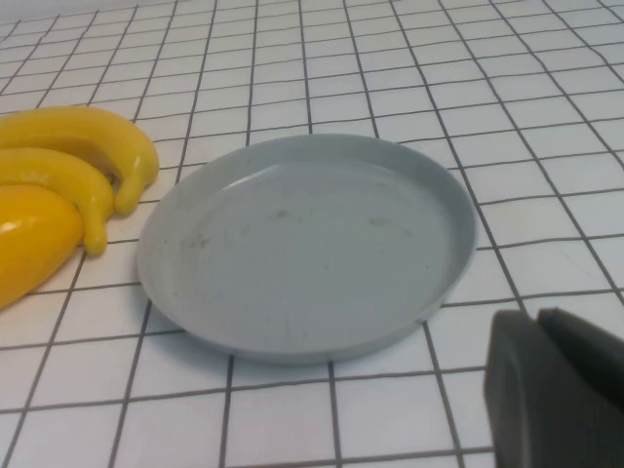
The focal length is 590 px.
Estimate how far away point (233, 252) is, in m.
0.355
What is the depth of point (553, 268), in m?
0.319
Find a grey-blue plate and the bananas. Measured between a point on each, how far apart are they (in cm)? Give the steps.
Grey-blue plate: at (303, 243), depth ≈ 35.4 cm
Bananas: at (88, 136), depth ≈ 42.7 cm
Difference across the image ≈ 17.3 cm
Depth difference = 42.7 - 35.4 = 7.3 cm
Distance = sqrt(difference across the image^2 + depth difference^2) = sqrt(17.3^2 + 7.3^2) = 18.8 cm
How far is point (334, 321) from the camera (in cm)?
30.5
